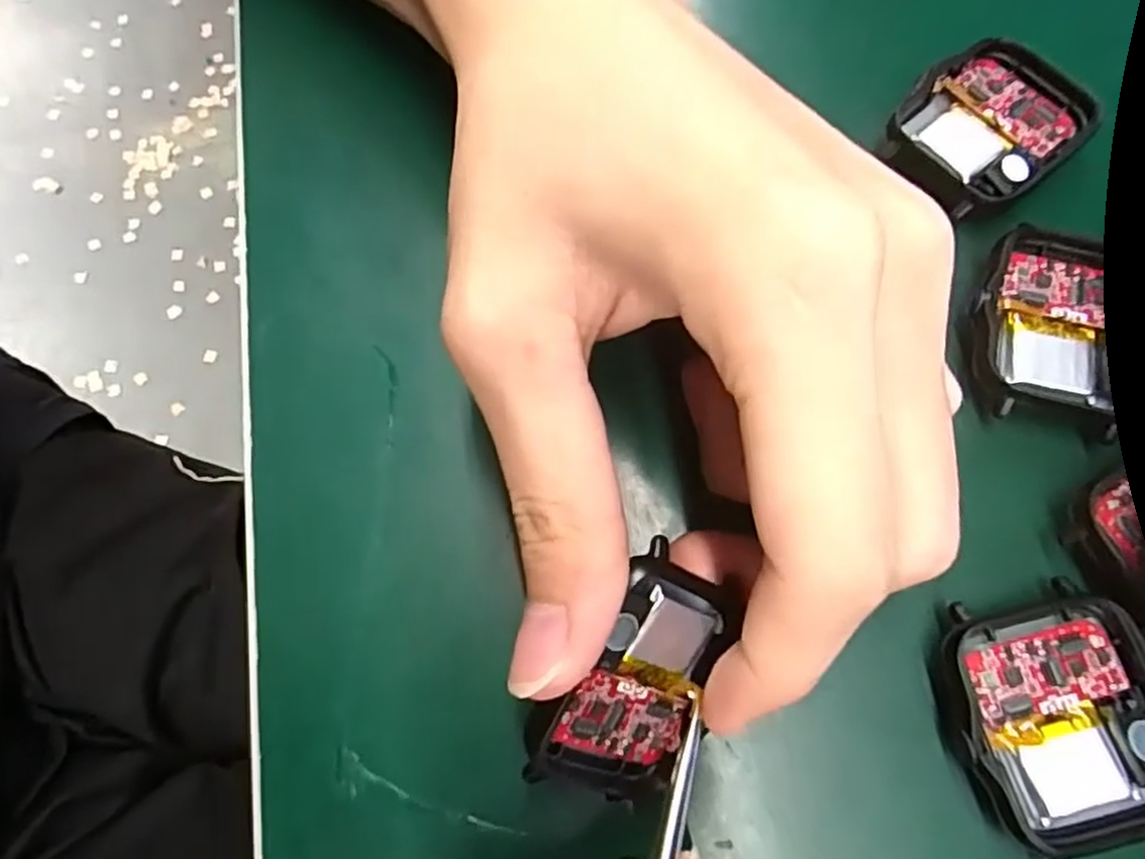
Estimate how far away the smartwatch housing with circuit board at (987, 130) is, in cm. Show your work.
Edges: (1045, 60), (929, 195)
Actual size ≈ 4.4 cm
Size in pixels = sqrt((1045 - 929)^2 + (195 - 60)^2) = 178 px
Focal length ≈ 710 px
Distance = focal length * actual size / size in pixels = 710 * 4.4 / 178 = 17.6 cm
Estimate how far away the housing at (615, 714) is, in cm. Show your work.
Edges: (669, 545), (523, 777)
Actual size ≈ 5.1 cm
Size in pixels = sqrt((669 - 523)^2 + (777 - 545)^2) = 274 px
Distance = focal length * actual size / size in pixels = 710 * 5.1 / 274 = 13.2 cm
